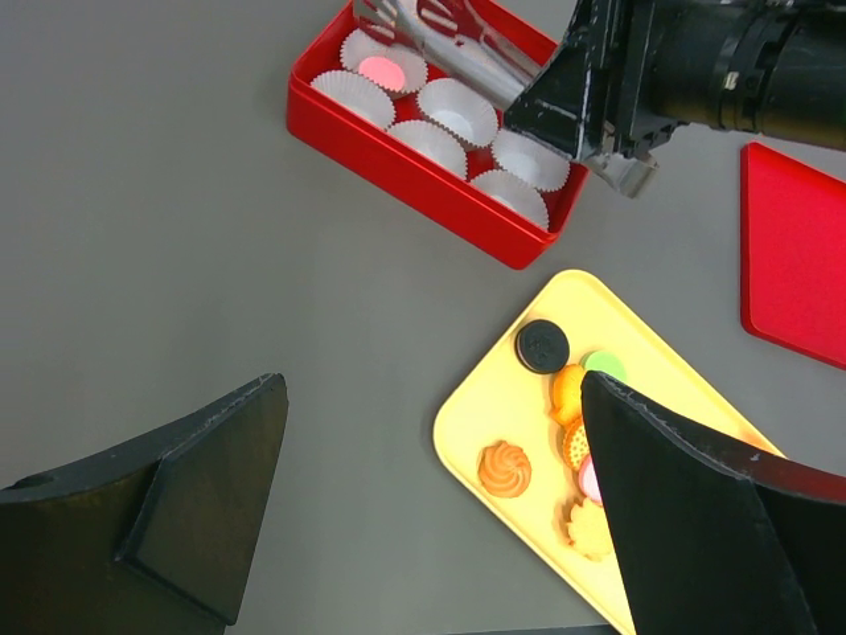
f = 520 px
[request] When the orange swirl is spotted after the paper cup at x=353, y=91 during a straight side-to-side glance across the photo, toward which side, right or left, is the glance moving?
[reply] right
[request] Of the paper cup or the orange swirl, which one would someone be wrong to call the one on the right in this photo?
[reply] the paper cup
